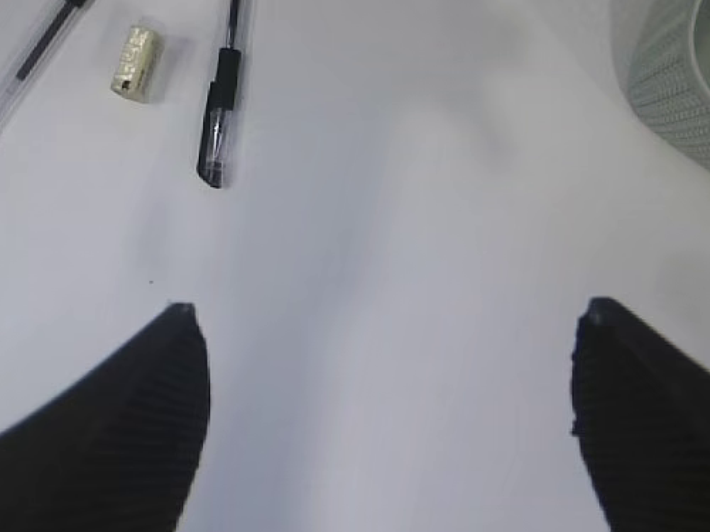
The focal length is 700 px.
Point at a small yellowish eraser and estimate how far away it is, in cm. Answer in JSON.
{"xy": [141, 48], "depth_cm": 32.3}
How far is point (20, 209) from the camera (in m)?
0.331
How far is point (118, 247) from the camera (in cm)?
33.3
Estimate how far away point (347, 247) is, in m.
0.343
